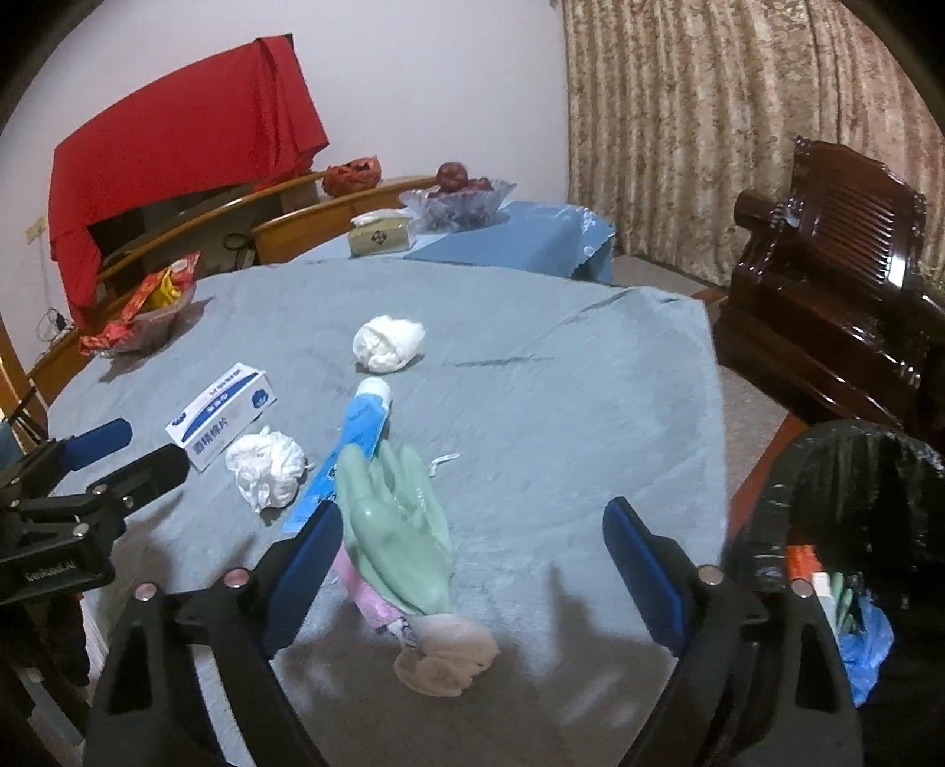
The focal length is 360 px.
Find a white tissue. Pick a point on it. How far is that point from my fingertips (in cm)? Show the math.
Where the fingertips would meet: at (476, 502), depth: about 12.9 cm
White tissue: at (385, 344), depth: about 29.2 cm
Forward = object depth - fingertip depth = 29.2 - 12.9 = 16.3 cm
Right of the fingertips: about -7.3 cm
Down from the fingertips: about -8.4 cm
Distance = sqrt(forward^2 + right^2 + down^2) = sqrt(16.3^2 + (-7.3)^2 + (-8.4)^2) = 19.7 cm
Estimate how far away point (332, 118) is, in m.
1.188
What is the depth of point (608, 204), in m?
1.989
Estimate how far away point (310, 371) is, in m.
0.330
